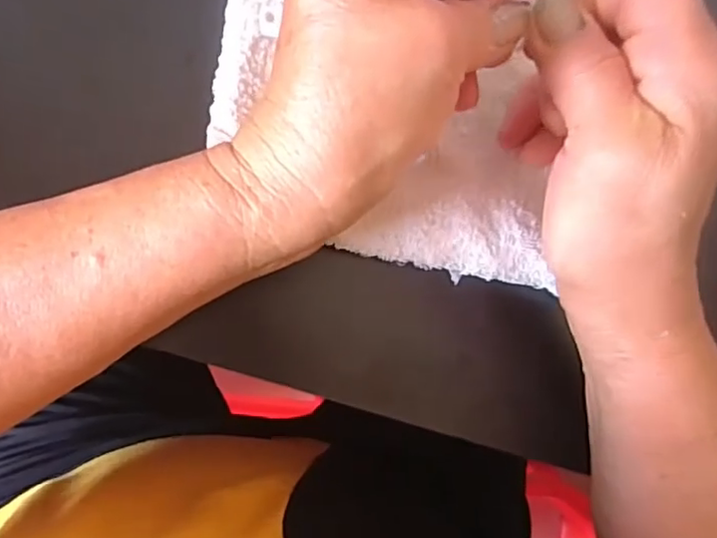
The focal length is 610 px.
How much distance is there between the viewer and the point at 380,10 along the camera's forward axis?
172 millimetres

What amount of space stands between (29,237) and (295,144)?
0.091 metres

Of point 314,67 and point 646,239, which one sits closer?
point 314,67

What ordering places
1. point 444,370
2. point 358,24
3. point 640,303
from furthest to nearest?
point 444,370, point 640,303, point 358,24

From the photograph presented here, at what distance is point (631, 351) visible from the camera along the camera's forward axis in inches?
8.90

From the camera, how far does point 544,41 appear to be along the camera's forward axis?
0.220 m

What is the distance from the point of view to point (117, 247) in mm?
188

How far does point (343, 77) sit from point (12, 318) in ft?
0.424

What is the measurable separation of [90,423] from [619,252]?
1.193 ft

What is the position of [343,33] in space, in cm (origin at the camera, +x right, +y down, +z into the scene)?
(-0.5, -6.6, 17.5)

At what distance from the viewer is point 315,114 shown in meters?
0.180

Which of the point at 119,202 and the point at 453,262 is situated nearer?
the point at 119,202

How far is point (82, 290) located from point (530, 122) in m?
0.186

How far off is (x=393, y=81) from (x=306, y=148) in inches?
1.22

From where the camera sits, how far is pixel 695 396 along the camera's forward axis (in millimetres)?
226

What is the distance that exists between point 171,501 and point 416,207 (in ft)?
0.587

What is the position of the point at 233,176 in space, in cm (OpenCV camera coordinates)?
(-3.9, -2.9, 19.0)

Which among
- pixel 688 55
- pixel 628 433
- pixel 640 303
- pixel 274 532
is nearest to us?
pixel 688 55

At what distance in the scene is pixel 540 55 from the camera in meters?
0.222

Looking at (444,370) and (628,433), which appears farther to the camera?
(444,370)

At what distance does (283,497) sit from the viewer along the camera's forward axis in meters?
0.309

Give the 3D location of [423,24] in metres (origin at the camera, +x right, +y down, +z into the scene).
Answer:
(0.017, -0.067, 0.172)

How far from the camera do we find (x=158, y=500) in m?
0.278
